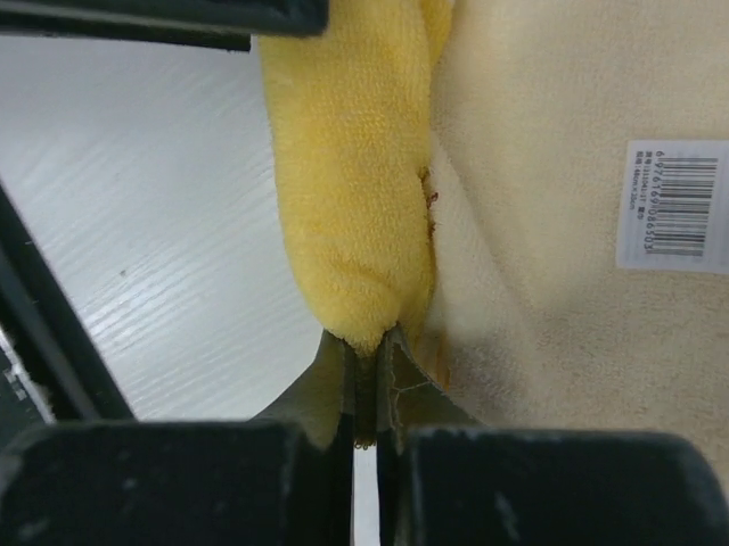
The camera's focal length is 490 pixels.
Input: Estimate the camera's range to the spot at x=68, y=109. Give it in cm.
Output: About 18.6 centimetres.
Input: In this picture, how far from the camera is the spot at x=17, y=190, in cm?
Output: Roughly 20.3 centimetres.
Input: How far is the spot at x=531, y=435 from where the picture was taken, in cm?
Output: Its depth is about 3.4 centimetres.
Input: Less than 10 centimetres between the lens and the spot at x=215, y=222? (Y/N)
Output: N
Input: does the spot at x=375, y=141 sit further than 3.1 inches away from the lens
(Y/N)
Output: Y
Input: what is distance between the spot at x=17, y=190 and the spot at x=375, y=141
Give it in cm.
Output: Close to 16.8 centimetres.
